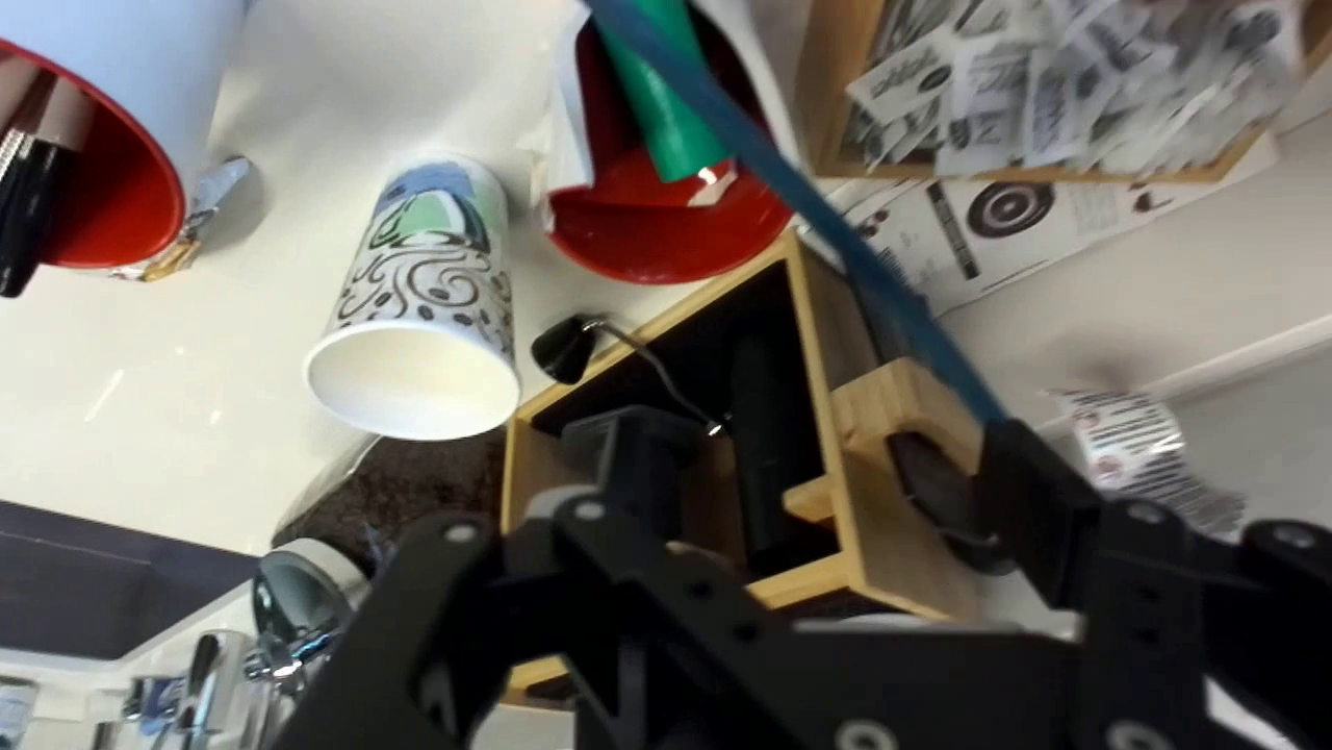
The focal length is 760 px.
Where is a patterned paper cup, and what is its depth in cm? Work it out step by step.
Location: (409, 363)
Endpoints: (397, 177), (416, 439)
Span in pixels = √((416 - 397)² + (439 - 177)²) = 263 px
True span ≈ 12.2 cm
Distance = focal length × true span / span in pixels = 760 × 12.2 / 263 = 35.3 cm
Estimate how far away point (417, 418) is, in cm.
35.6
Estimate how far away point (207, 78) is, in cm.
25.5
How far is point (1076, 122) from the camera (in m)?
0.271
